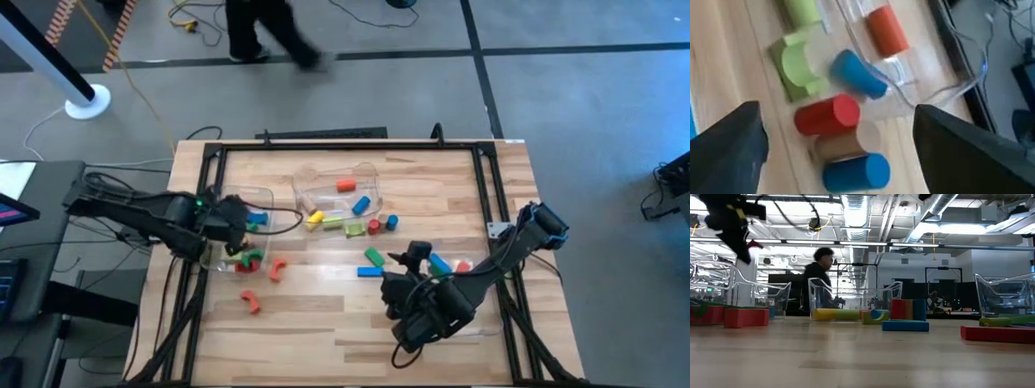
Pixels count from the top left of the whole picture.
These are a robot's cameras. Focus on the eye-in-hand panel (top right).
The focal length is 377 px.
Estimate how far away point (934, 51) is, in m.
0.553
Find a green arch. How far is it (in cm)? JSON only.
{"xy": [796, 63], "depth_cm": 37.2}
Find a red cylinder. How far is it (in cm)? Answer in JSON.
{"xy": [825, 116], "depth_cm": 33.4}
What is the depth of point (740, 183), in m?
0.080
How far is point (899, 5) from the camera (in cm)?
54.1
